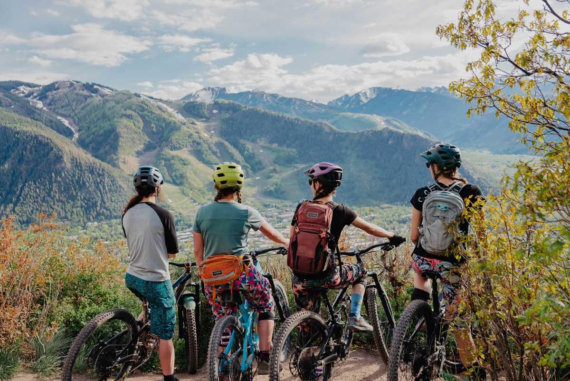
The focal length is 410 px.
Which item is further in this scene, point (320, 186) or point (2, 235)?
point (2, 235)

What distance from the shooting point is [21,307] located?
5695 millimetres

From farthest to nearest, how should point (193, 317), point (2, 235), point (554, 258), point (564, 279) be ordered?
point (2, 235)
point (193, 317)
point (564, 279)
point (554, 258)

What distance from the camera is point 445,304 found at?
4.40m

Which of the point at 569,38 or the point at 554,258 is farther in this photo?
the point at 569,38

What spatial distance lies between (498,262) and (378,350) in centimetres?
279

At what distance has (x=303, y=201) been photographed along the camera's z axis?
14.5ft

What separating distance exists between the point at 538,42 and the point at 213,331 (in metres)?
4.21

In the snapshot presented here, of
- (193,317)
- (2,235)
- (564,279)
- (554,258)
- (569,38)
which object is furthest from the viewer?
(2,235)

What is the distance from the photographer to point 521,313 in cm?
324

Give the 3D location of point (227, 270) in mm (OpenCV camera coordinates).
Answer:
(-579, 812, 4176)

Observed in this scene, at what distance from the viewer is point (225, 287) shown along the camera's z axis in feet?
14.2

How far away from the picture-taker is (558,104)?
2818mm

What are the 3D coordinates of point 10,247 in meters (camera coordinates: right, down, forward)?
(-4.14, 0.86, 6.21)

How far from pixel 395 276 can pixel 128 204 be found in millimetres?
4377

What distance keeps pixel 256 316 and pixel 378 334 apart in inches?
64.6

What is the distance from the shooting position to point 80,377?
5.07 m

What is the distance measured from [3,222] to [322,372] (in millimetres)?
5723

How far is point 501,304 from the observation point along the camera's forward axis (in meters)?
3.32

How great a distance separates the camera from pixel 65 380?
13.3 ft

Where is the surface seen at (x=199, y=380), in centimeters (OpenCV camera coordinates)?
(-113, 249, 541)

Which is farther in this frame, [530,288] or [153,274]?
[153,274]

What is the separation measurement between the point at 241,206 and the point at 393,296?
364 centimetres
